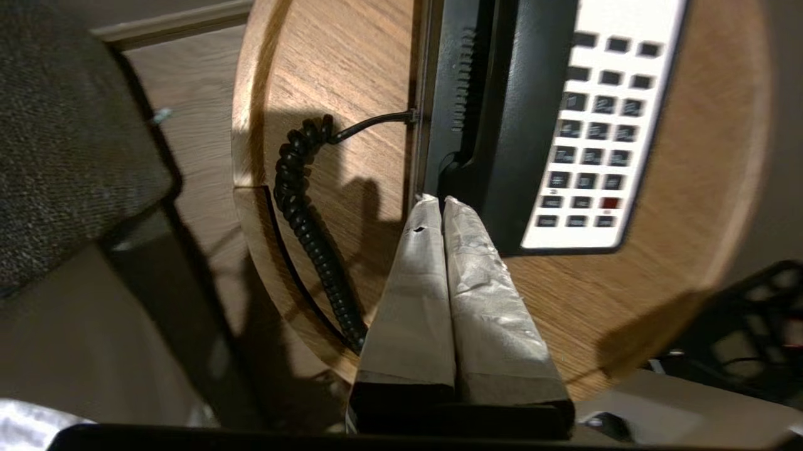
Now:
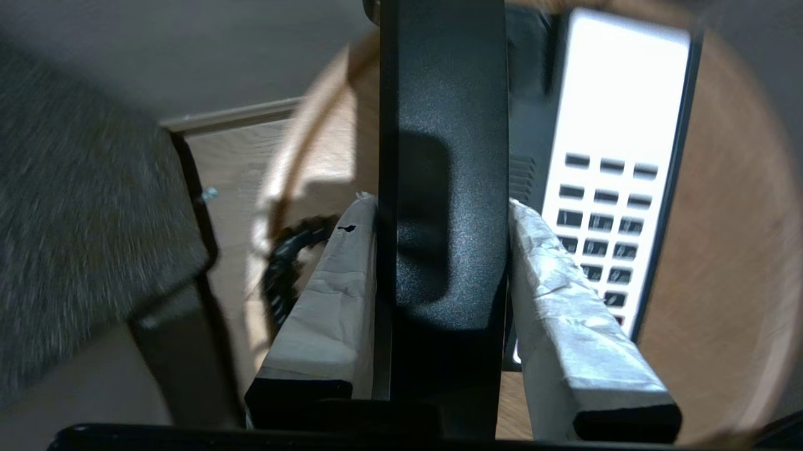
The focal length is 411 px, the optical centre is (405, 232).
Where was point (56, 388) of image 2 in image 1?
[38, 303]
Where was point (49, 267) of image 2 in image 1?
[0, 177]
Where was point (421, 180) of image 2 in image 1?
moved
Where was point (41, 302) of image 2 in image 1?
[0, 212]
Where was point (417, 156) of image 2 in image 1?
moved
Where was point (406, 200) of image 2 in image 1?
moved
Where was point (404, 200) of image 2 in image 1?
moved
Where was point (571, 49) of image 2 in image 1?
out of view
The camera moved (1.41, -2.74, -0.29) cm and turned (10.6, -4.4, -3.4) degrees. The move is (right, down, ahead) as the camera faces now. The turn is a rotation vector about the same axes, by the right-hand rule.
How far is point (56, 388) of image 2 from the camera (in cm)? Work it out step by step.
Match in image 1: (38, 303)
Lens distortion: small
With the camera's turn undone = (38, 303) rotated by (-10.6, 4.4, 3.4) degrees = (71, 356)
Shift in y = 356 − 388 = -32 px
Pixels from centre = 356 − 232 = 124 px
Depth = (focal length × move down − pixels from centre × move ahead) / shift = (411 × (-2.74) − 124 × (-0.29)) / (-32) = (-1126.14 − (-35.96)) / (-32) = -1090.18 / (-32) = 34.1 cm
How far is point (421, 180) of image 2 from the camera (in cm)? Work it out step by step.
Match in image 1: it moved, so can't triangulate
Estimated depth ≈ 9.1 cm
